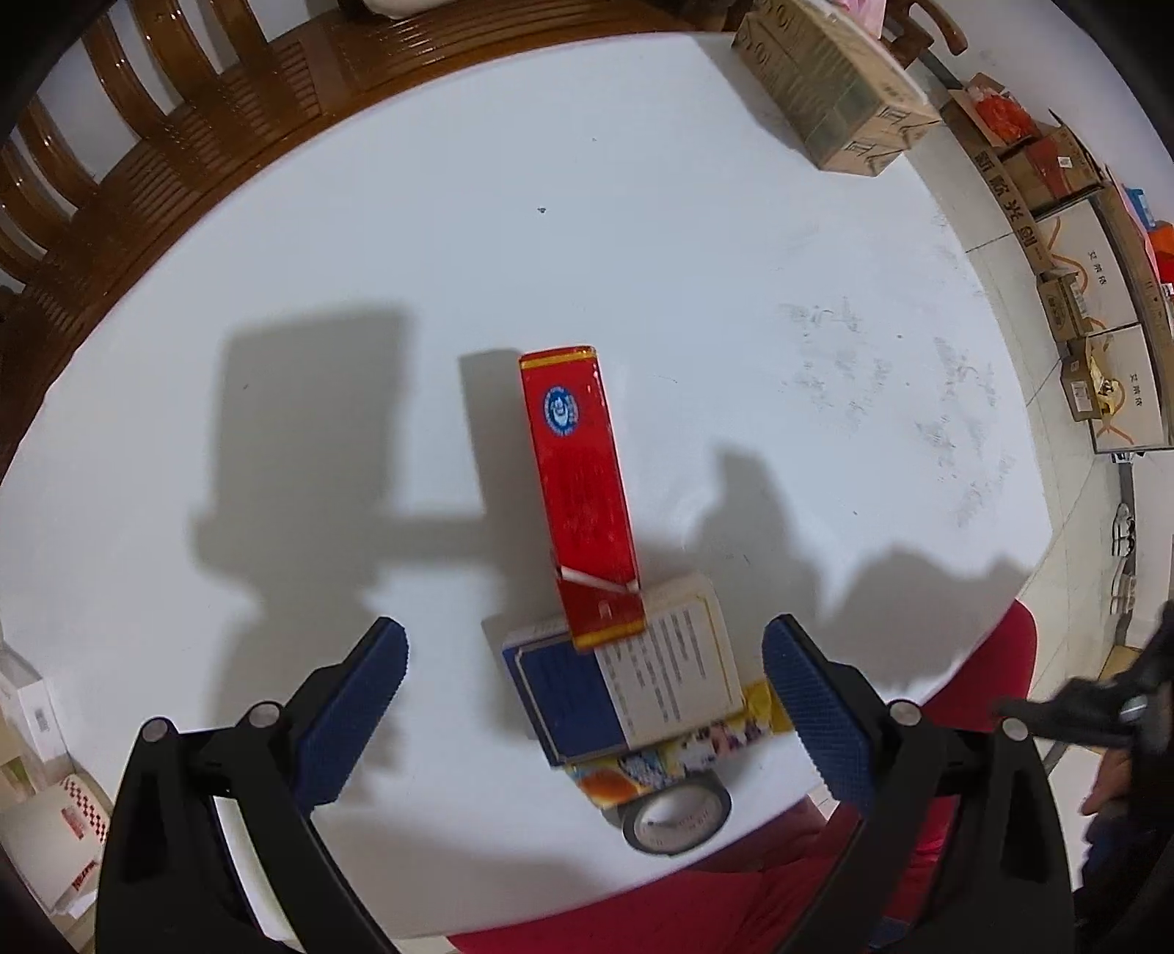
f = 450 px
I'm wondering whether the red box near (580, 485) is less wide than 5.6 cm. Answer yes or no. yes
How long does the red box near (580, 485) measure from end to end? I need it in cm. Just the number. 8.7
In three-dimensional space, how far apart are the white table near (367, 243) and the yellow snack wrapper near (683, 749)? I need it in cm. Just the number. 26.2
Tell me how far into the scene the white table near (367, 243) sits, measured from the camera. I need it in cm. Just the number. 17.0
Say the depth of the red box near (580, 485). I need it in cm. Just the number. 12.6
